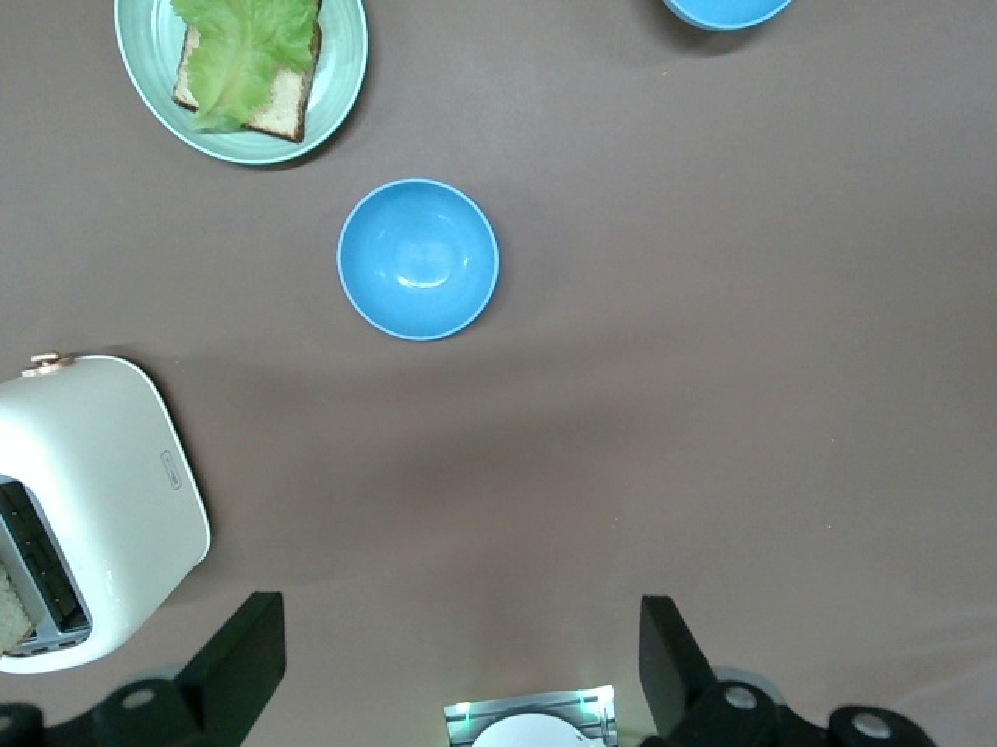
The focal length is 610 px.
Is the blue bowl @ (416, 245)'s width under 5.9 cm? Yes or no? no
